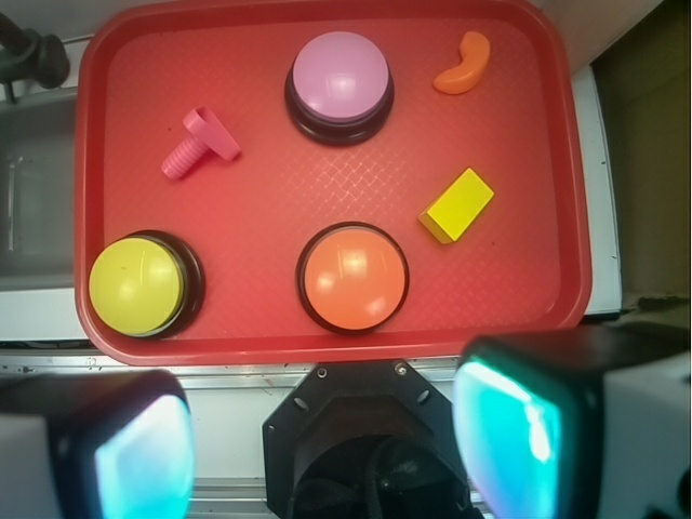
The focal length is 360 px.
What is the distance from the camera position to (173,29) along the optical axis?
11.72 inches

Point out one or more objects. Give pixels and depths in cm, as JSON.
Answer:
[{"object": "small yellow block", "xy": [457, 204], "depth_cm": 26.9}, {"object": "pink bolt", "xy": [197, 141], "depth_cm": 26.8}, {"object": "red tray", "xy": [250, 141], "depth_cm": 29.1}, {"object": "orange crescent", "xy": [464, 65], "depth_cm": 28.2}, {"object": "big yellow button", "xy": [135, 287], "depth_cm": 24.7}, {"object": "pink-lilac button", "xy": [338, 78], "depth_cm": 25.9}]

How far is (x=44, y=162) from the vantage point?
0.294 metres

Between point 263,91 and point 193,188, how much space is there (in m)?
0.100

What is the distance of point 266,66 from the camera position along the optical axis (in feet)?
0.969

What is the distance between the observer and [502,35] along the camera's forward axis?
30.0cm

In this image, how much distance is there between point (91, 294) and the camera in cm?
25.4

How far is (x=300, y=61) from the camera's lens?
26.3 cm

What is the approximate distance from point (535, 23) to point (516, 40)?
21 millimetres

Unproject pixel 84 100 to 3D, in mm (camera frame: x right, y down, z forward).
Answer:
(-206, -139, 284)

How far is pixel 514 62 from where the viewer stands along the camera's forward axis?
298 millimetres

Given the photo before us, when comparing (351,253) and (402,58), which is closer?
(351,253)

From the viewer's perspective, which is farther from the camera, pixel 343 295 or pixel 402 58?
pixel 402 58

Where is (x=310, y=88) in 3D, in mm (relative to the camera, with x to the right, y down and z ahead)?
(-13, -131, 261)

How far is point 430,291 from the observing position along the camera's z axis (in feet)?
0.941

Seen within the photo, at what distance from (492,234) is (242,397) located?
24.2 centimetres

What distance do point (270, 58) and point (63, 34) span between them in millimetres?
204
